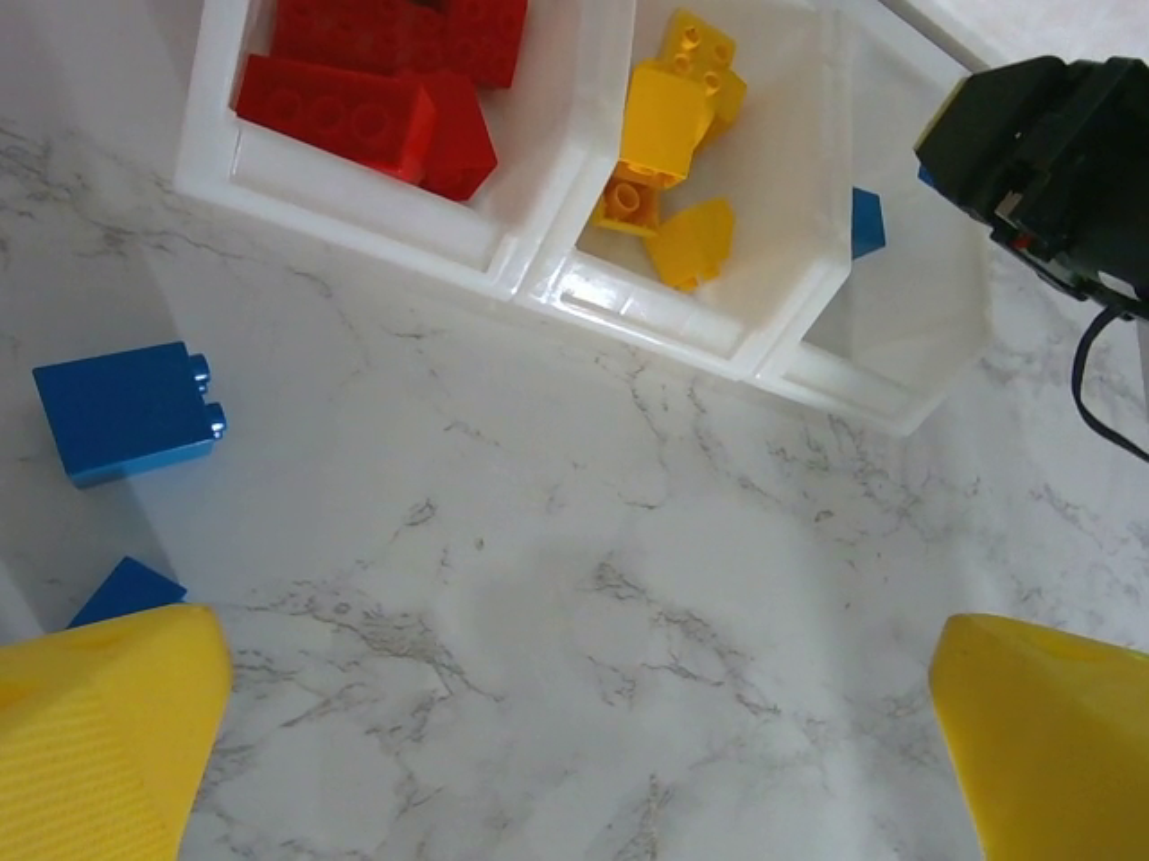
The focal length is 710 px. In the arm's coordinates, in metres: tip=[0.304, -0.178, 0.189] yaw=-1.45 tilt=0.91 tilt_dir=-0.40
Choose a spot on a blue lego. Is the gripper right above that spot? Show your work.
Blue lego: pixel (126, 413)
Spot straight below the gripper: (306, 611)
Offset right in the image ≈ -0.062 m
Offset up in the image ≈ 0.055 m
Image right, in the arm's axes = (cos(yaw), sin(yaw)) = (cos(-1.45), sin(-1.45)) = (0.121, -0.993)
Image up, in the arm's axes = (-sin(yaw), cos(yaw)) = (0.993, 0.121)
Move = offset right · image right + offset up · image up = -0.062 · (0.121, -0.993) + 0.055 · (0.993, 0.121) = (0.047, 0.068) m
Goal = tip + move = (0.304, -0.178) + (0.047, 0.068) = (0.351, -0.110) m
Distance to move = √(0.047² + 0.068²) = 0.083 m
Lined up (within 0.02 m)? 0.083 ≥ 0.02, so no
